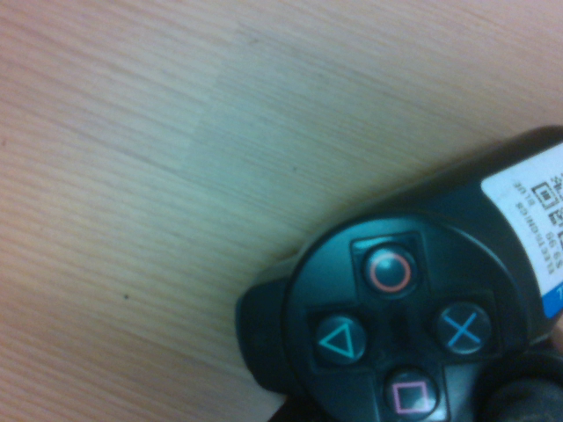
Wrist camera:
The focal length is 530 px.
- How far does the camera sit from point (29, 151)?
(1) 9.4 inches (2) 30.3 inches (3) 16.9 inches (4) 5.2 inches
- (4)
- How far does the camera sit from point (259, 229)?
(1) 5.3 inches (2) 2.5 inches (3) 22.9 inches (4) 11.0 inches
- (1)
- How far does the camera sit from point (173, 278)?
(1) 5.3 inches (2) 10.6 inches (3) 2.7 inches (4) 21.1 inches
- (1)
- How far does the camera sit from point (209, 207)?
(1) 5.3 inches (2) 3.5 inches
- (1)
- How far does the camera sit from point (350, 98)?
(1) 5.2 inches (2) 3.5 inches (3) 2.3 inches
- (1)
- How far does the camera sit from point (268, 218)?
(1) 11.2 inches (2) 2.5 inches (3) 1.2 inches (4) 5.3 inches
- (4)
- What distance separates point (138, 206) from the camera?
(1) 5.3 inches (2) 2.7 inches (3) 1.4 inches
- (1)
